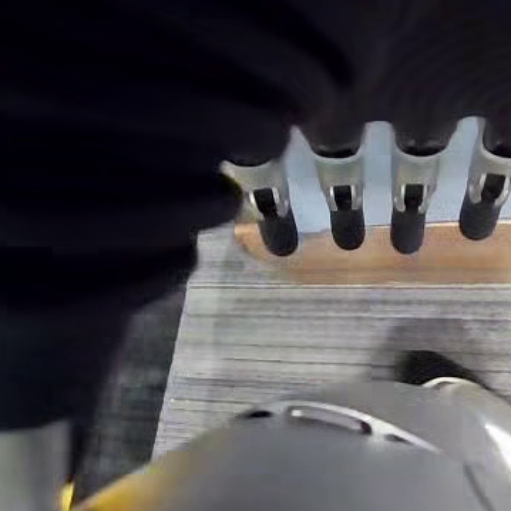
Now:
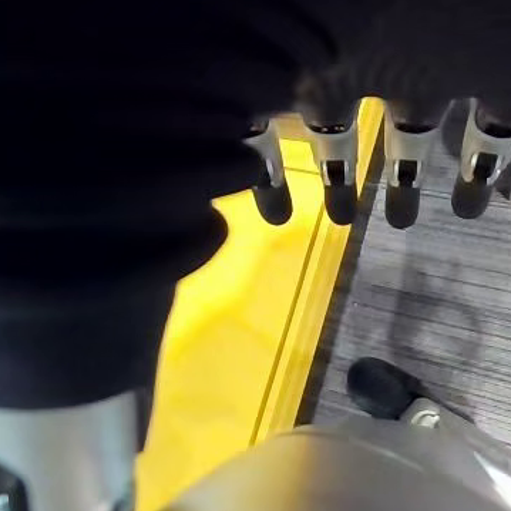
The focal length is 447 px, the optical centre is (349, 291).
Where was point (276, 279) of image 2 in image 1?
hidden
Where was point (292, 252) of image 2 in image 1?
hidden
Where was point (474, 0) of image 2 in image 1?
on the gripper
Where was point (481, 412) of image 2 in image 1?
hidden
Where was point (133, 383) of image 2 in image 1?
on the gripper
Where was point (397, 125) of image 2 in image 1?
on the gripper
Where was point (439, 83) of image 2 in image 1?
on the gripper
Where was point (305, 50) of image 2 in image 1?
on the gripper
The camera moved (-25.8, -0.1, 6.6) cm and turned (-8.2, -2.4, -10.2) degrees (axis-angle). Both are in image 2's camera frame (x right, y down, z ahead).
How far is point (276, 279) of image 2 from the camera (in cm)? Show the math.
In image 1: hidden, so can't triangulate
Depth by eye ~ 39.4 cm
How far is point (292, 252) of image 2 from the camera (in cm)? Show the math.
In image 1: hidden, so can't triangulate
Depth by eye ~ 39.6 cm
